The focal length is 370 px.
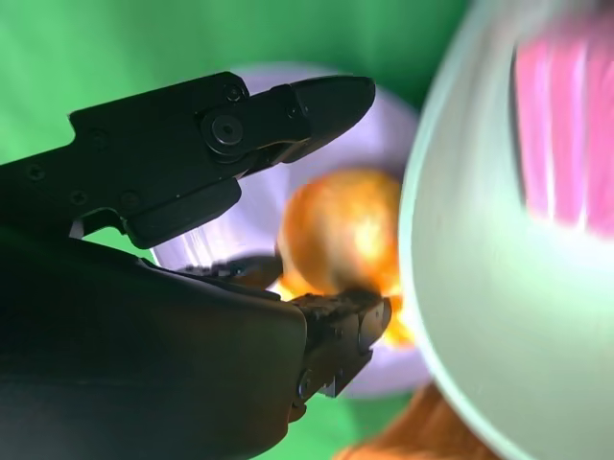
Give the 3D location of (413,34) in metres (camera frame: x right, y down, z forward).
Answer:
(0.042, -0.079, 0.151)

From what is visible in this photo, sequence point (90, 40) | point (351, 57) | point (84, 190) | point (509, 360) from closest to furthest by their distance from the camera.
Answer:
point (84, 190) → point (509, 360) → point (351, 57) → point (90, 40)

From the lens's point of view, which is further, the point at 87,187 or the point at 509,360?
the point at 509,360

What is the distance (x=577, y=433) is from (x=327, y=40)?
0.179 m

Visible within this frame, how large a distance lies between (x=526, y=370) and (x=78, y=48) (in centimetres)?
27.1

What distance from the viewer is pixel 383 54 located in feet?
0.518

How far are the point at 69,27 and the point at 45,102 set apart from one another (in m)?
0.057

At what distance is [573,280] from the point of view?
6.59 inches

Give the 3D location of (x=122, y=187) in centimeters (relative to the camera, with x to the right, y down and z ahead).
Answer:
(-3.5, -0.8, 6.9)

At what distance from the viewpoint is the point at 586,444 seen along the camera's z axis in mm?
127

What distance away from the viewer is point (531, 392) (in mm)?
134

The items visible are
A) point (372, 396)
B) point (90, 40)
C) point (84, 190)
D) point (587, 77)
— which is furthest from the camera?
point (372, 396)

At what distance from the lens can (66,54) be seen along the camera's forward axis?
211 mm

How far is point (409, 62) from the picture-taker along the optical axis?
0.513 feet

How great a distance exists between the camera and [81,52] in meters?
0.208

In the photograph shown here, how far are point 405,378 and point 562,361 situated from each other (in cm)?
10.4

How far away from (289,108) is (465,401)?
0.330 feet

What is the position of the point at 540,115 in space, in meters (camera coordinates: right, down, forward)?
(0.078, -0.039, 0.126)

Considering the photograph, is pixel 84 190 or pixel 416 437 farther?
pixel 416 437

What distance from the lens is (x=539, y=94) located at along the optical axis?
121 millimetres

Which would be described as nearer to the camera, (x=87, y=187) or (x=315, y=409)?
(x=87, y=187)

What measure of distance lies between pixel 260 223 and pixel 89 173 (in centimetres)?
15.8

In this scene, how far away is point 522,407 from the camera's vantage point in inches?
5.01
